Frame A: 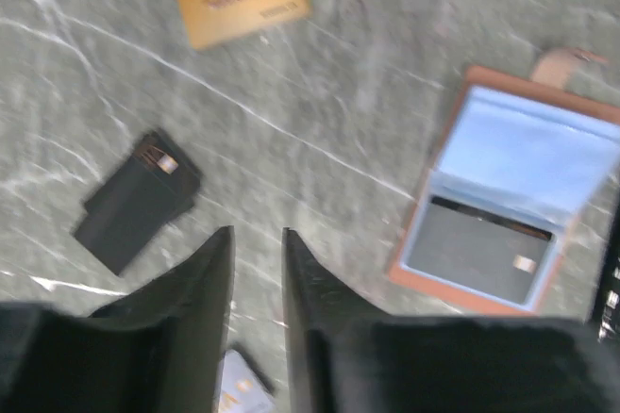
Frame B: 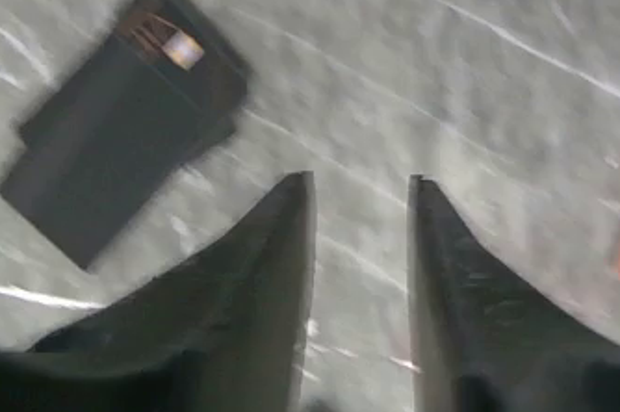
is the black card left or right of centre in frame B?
Left
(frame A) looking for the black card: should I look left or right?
Left
